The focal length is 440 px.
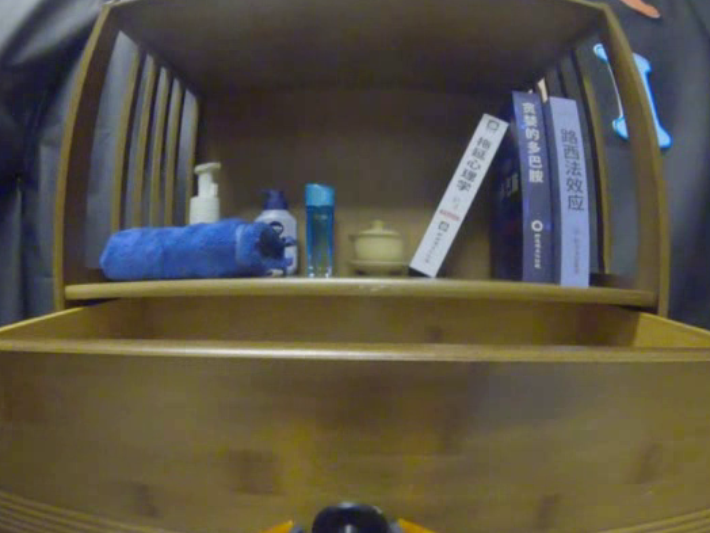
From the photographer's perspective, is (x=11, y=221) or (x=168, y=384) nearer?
(x=168, y=384)

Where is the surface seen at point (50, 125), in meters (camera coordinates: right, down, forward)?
(-0.580, -0.363, 0.685)

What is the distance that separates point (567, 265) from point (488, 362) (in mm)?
349

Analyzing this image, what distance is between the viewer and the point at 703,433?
14.5 centimetres

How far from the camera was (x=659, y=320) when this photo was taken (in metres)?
0.301

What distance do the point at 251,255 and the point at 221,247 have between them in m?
0.029

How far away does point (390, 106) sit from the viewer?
69.8cm

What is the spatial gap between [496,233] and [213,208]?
15.69 inches

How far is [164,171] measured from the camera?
565mm

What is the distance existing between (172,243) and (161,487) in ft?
0.958

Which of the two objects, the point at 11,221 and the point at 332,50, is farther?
the point at 11,221

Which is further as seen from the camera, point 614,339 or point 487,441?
point 614,339

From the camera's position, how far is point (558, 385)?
0.147 meters

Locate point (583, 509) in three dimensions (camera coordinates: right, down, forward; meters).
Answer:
(0.101, 0.112, 0.144)

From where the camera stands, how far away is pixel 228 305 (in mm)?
390

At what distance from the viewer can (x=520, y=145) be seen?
0.483 metres

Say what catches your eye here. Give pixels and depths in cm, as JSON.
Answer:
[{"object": "blue bottle", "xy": [320, 231], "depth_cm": 60.7}, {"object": "rolled blue towel", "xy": [191, 251], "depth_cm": 39.0}, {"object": "small beige pot", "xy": [378, 247], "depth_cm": 58.5}, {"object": "white pump bottle", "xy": [205, 194], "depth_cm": 60.4}]

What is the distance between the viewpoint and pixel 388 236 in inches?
23.16
